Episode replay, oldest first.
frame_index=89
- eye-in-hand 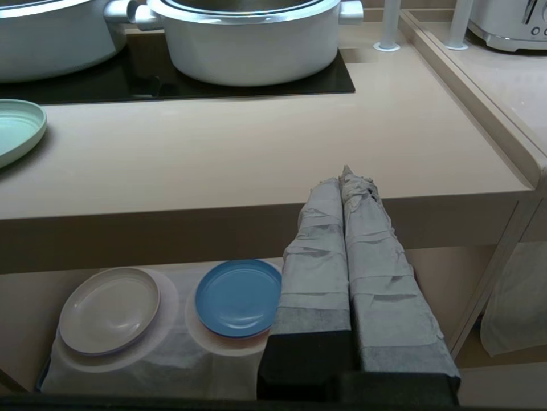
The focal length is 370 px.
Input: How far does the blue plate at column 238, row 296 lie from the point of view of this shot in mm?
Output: 799
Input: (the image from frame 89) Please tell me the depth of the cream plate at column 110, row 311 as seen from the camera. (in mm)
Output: 798
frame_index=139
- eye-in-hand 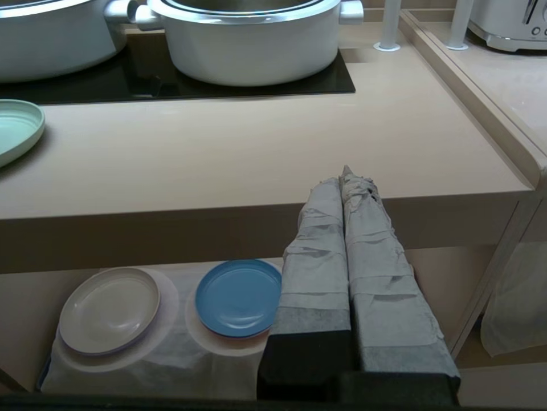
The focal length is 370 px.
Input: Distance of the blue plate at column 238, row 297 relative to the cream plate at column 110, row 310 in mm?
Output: 264
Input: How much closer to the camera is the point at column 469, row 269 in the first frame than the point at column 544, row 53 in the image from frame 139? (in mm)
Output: 153
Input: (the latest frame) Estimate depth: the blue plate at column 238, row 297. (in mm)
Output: 796
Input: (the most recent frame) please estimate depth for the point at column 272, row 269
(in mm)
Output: 814
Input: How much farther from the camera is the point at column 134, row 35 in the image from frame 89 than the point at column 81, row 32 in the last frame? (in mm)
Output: 170
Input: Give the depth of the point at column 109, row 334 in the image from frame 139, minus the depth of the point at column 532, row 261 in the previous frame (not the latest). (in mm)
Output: 132
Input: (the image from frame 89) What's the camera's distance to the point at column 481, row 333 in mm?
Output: 749
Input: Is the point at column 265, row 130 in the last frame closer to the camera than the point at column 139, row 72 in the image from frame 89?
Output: yes
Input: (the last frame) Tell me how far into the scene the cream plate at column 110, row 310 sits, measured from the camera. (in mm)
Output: 799
